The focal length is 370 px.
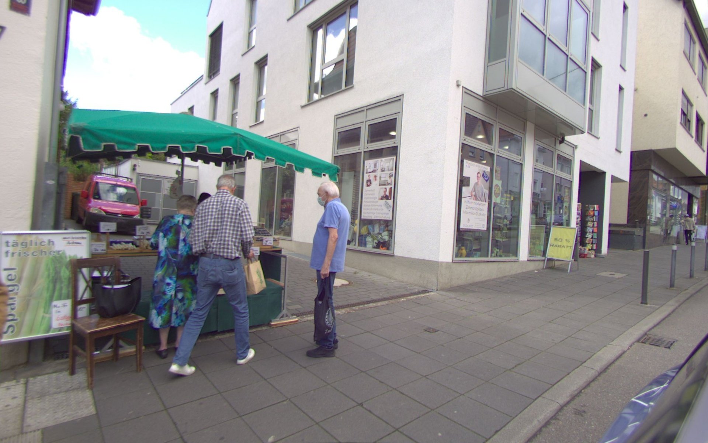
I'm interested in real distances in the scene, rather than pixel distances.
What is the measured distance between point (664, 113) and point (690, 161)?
4.75 meters

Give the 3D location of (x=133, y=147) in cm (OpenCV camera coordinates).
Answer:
(-178, -55, 302)

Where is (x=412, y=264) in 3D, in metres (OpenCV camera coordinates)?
(1.29, 0.93, 7.43)

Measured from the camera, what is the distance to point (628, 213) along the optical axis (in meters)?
17.2

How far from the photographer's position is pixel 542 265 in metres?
9.76

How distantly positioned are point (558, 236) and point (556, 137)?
8.63 ft

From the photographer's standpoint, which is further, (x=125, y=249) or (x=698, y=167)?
(x=698, y=167)

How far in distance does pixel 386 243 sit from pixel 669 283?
6.30 metres

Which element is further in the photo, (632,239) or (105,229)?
(632,239)

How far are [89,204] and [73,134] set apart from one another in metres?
9.83

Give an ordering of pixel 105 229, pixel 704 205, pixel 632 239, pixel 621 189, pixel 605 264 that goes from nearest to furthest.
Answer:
pixel 105 229 < pixel 605 264 < pixel 632 239 < pixel 621 189 < pixel 704 205

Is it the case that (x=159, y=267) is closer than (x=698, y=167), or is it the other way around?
(x=159, y=267)

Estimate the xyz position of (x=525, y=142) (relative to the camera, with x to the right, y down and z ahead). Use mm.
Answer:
(4303, -1763, 8945)

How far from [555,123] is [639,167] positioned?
34.9ft

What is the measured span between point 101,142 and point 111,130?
12 centimetres

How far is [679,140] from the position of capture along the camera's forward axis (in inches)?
626

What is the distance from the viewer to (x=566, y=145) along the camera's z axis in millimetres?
10563

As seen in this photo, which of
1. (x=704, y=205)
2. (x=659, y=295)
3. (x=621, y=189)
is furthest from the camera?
(x=704, y=205)

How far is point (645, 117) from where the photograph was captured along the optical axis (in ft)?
55.3

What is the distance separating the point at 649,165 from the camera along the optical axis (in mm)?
16608

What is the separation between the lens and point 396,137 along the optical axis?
26.4 feet

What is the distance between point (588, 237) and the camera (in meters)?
13.0

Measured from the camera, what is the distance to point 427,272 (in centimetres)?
716
